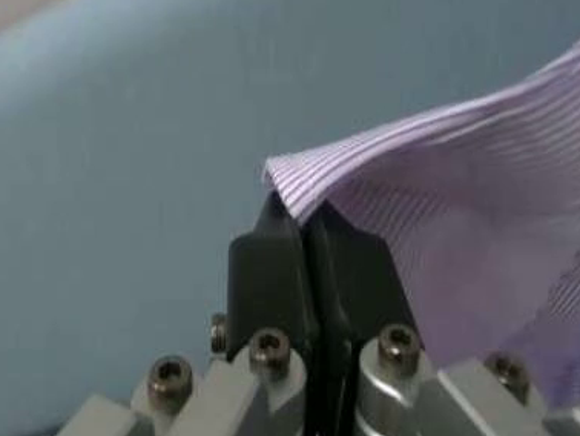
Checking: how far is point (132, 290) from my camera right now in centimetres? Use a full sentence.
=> The depth of point (132, 290) is 59.4 centimetres.
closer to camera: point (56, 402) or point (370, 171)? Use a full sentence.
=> Of point (56, 402) and point (370, 171), the shallower in depth is point (370, 171).
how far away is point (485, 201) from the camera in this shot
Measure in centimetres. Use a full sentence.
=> Point (485, 201) appears at a camera distance of 15.6 centimetres.
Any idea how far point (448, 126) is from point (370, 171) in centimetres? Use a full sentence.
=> The segment joining point (448, 126) and point (370, 171) has a length of 2.2 centimetres.
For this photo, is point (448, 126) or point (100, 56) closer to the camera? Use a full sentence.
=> In the comparison between point (448, 126) and point (100, 56), the closer to the camera is point (448, 126).
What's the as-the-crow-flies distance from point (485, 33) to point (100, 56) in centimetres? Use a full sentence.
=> The vector from point (485, 33) to point (100, 56) has a length of 37.9 centimetres.
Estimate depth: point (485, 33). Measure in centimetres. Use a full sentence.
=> Relative to the camera, point (485, 33) sits at a depth of 49.6 centimetres.
